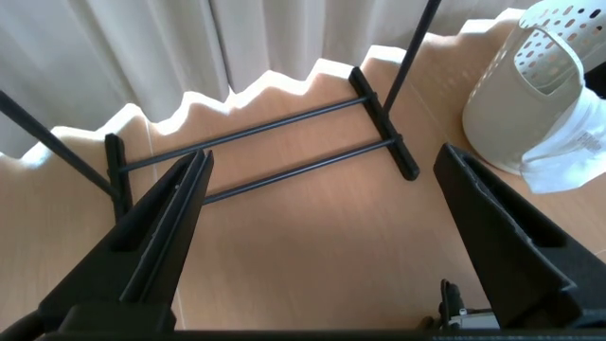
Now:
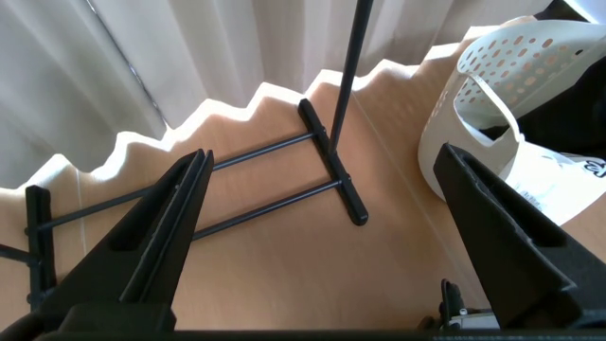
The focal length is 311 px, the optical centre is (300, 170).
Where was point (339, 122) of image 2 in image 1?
[398, 83]
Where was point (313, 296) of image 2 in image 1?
[370, 239]
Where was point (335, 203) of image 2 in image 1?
[386, 160]
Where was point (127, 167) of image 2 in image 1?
[190, 123]
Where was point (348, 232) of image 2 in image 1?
[399, 186]
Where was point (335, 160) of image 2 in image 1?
[387, 121]
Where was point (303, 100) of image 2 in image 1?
[355, 69]
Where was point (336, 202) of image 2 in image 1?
[387, 159]
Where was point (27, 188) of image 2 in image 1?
[106, 136]
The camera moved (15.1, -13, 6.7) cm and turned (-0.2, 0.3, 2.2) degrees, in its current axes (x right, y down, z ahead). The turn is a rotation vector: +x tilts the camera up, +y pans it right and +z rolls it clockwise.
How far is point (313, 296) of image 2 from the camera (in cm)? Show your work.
Same point in image 1: (370, 239)
Lens distortion: small
With the camera's turn undone = (370, 239) rotated by (0.2, -0.3, -2.2) degrees = (371, 235)
Parallax in y = 235 - 296 = -61 px
Pixels from centre = 235 - 170 = 65 px
Depth = (focal length · move down - pixels from centre · move ahead) / parallax = (311 · (-13) - 65 · 6.7) / (-61) = (-4043 - 435.5) / (-61) = -4478.5 / (-61) = 73.4 cm
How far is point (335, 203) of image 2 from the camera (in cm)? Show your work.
Same point in image 1: (386, 160)
Lens distortion: small
With the camera's turn undone = (386, 160) rotated by (0.2, -0.3, -2.2) degrees = (384, 156)
Parallax in x = 384 - 335 = 49 px
Pixels from centre = 384 - 300 = 84 px
Depth = (focal length · move right - pixels from centre · move ahead) / parallax = (311 · 15.1 - 84 · 6.7) / 49 = (4696.1 - 562.8) / 49 = 4133.3 / 49 = 84.4 cm
